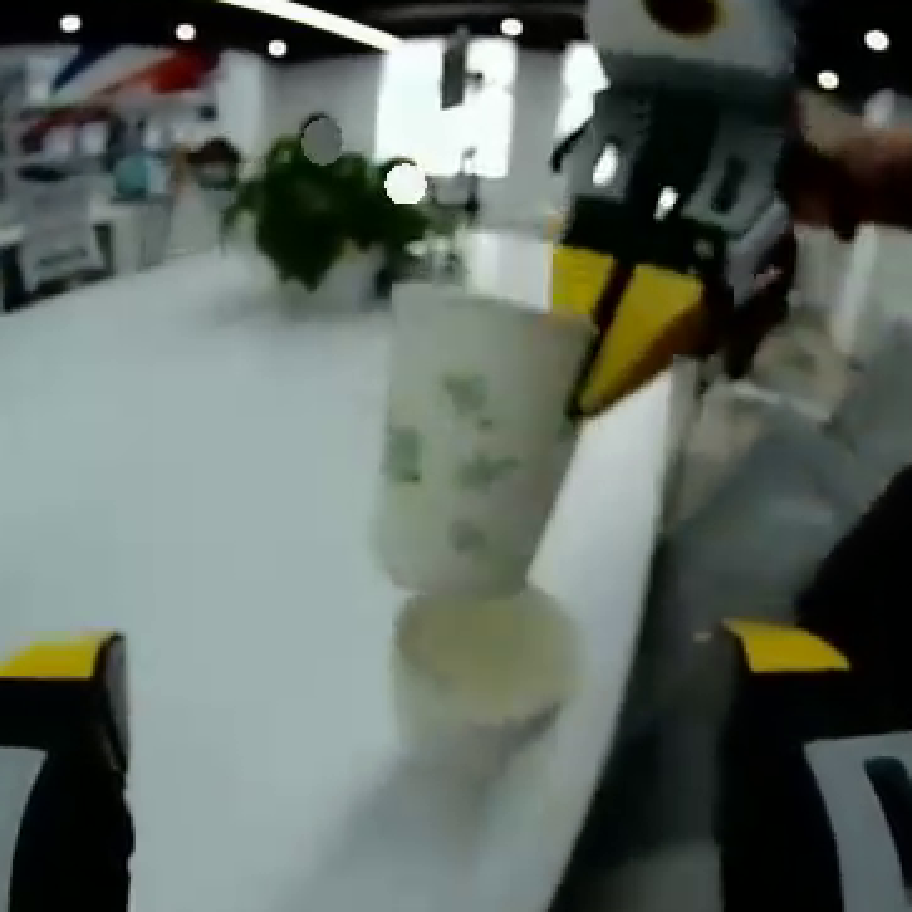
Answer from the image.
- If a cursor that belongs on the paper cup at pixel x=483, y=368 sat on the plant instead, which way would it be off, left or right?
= left
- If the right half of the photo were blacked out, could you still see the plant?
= yes
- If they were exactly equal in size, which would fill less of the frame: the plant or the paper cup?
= the plant
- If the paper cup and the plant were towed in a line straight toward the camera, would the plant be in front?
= no
